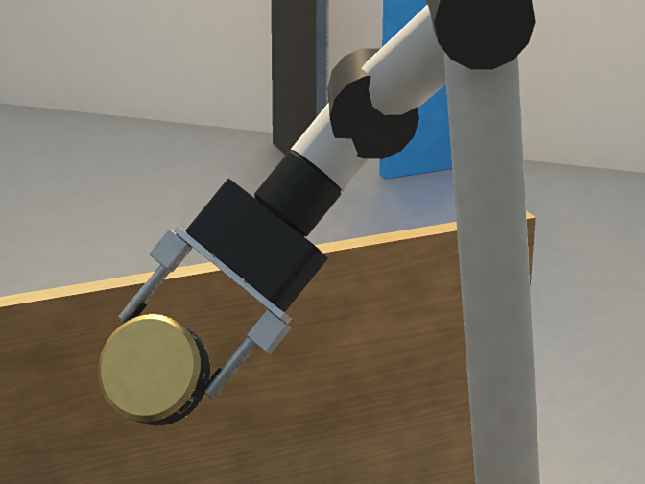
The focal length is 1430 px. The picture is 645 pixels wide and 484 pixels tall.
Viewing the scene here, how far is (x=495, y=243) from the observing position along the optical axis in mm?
1072

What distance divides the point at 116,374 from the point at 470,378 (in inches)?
11.03

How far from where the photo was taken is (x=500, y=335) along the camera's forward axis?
1.10 meters

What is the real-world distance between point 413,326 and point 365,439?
0.13 m

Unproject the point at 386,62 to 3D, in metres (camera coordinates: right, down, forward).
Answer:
(0.048, -0.135, 1.082)

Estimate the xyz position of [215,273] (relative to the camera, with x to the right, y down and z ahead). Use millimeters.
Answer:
(-100, 29, 1336)

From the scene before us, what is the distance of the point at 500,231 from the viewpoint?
1.07m

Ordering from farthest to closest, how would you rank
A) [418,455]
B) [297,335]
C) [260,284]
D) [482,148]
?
[418,455], [297,335], [260,284], [482,148]

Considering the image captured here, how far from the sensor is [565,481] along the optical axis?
2.75 m

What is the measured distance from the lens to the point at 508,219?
3.499 feet

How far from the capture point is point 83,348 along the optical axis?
1312mm

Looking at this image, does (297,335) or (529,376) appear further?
(297,335)

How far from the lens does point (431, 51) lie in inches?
40.95

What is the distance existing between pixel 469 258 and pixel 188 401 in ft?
0.80

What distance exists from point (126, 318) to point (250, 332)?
0.11 metres

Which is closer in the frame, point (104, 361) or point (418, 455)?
point (104, 361)

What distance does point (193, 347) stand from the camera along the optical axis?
111.6 cm
